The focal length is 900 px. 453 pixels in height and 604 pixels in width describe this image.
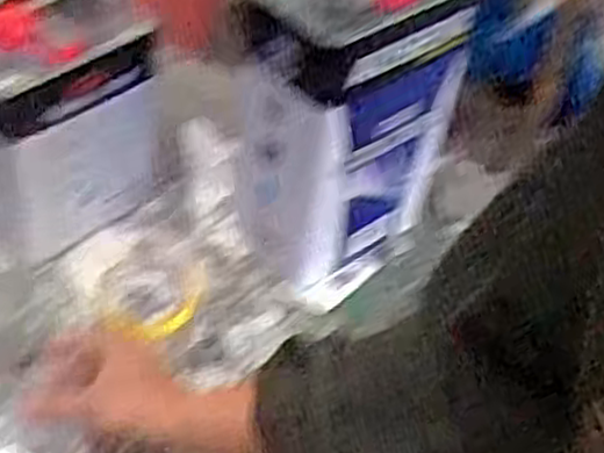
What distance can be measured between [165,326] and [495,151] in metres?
0.60

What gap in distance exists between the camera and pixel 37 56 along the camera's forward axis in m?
0.80

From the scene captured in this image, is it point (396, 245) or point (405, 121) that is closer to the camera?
point (405, 121)

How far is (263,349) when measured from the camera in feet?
2.51

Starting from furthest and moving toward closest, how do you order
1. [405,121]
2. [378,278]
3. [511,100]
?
[511,100], [378,278], [405,121]

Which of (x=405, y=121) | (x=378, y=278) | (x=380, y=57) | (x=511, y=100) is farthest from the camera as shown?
(x=511, y=100)

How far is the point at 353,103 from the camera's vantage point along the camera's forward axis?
2.200 ft

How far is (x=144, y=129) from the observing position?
81.3 centimetres

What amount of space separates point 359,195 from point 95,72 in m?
0.24

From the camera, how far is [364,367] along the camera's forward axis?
0.54 m

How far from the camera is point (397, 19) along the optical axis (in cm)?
66.8

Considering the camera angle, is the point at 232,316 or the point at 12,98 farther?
the point at 232,316

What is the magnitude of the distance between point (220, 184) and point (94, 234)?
0.430 ft

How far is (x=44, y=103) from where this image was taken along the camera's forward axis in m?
0.70

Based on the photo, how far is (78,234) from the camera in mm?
820

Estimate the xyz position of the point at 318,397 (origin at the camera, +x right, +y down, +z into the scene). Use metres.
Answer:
(0.010, 0.102, 0.538)

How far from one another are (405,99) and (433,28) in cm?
5.7

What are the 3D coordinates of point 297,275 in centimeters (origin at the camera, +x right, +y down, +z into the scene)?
(-0.4, 4.4, 80.0)

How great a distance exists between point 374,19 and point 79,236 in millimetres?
339

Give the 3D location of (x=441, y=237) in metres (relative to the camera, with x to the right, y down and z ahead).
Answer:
(0.130, 0.011, 0.869)

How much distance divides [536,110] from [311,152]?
1.960ft

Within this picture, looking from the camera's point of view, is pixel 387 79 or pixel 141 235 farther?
pixel 141 235

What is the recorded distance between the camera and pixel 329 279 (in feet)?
2.67
